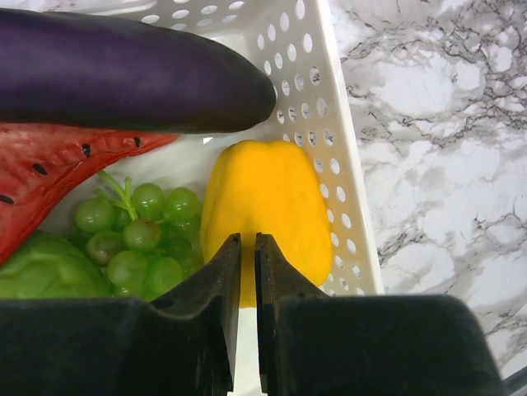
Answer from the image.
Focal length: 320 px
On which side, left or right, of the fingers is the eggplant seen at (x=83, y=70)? left
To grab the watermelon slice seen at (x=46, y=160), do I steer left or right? left
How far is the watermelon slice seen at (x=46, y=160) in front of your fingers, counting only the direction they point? 1.0in
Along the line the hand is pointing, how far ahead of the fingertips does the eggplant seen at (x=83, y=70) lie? 1.1in
